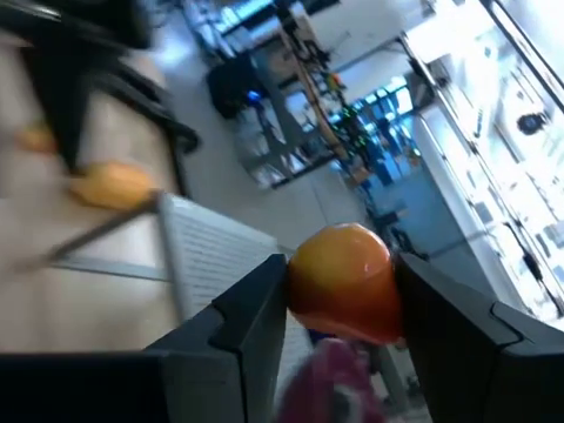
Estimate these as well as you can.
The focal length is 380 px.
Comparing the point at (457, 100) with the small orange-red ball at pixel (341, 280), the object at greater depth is the point at (457, 100).
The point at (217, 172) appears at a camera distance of 9.5 feet.
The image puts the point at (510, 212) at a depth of 12.4 feet.
